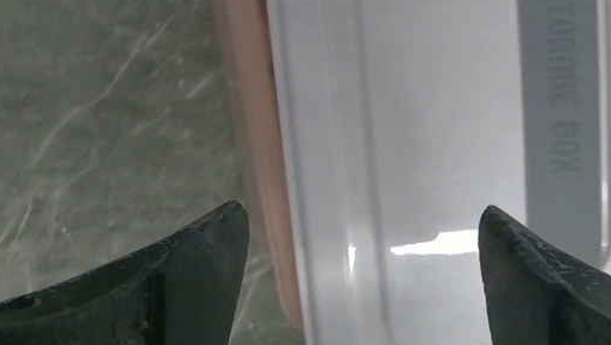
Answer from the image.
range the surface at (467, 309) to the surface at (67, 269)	26.5 centimeters
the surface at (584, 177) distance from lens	18.8 centimeters
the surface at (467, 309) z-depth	19.9 centimeters
